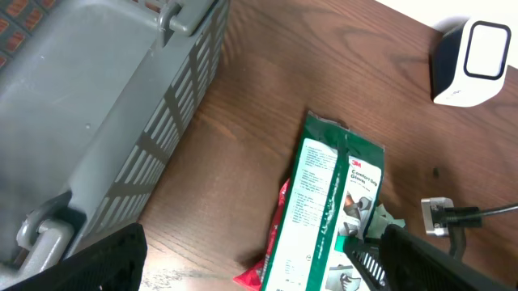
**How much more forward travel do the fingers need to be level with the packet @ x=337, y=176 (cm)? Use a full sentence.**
In the pointing direction, the distance still to close between the jaws and the packet @ x=337, y=176 is 23.5 centimeters.

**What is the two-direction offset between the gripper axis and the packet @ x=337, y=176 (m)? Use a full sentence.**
The in-plane displacement from the gripper axis to the packet @ x=337, y=176 amounts to 0.105 meters to the right and 0.124 meters down.

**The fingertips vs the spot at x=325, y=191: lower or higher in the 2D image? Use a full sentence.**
In the 2D image, the fingertips appear lower than the spot at x=325, y=191.

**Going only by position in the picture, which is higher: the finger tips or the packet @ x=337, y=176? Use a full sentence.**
The packet @ x=337, y=176 is higher in the picture.

